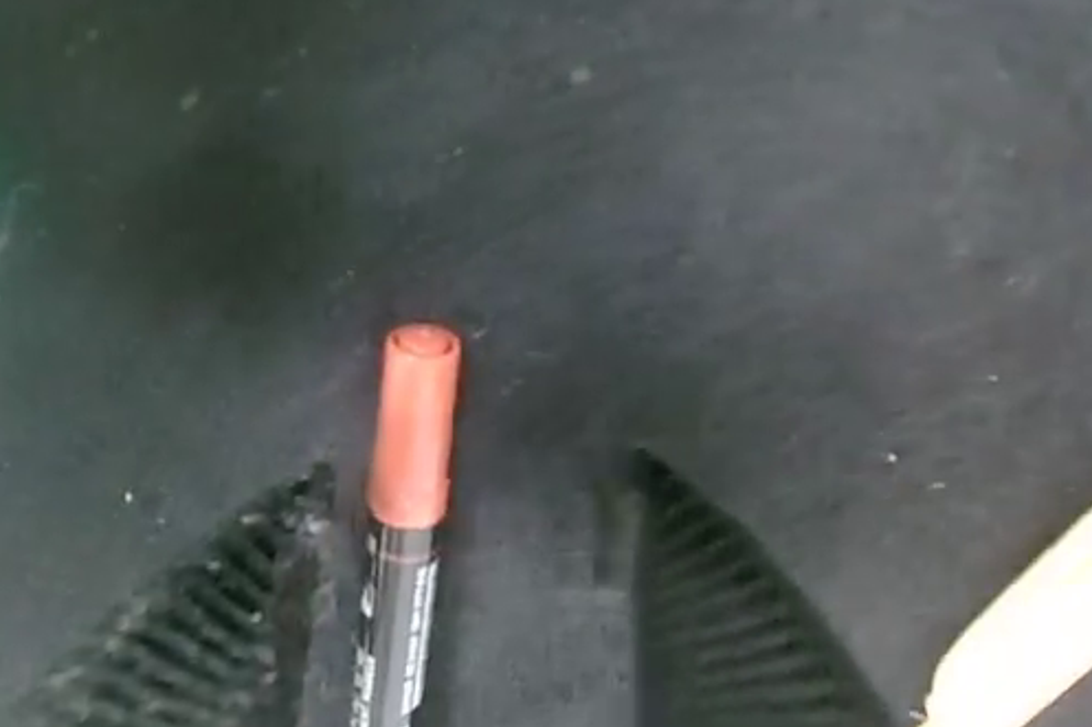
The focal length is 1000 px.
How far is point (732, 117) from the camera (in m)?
0.114
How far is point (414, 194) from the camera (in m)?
0.120
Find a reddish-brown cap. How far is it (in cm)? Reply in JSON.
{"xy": [414, 435], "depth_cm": 13.0}
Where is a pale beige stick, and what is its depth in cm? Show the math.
Pixel: (1046, 616)
Edges: (1004, 591), (1085, 675)
Span in the image = √((1085 − 1004)² + (675 − 591)²) = 117 px
Physical span ≈ 1.6 cm
Depth = focal length × physical span / span in the image = 1000 × 1.6 / 117 = 13.7 cm
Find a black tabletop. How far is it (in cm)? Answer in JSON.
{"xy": [783, 91], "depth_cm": 11.2}
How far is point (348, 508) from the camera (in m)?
0.143
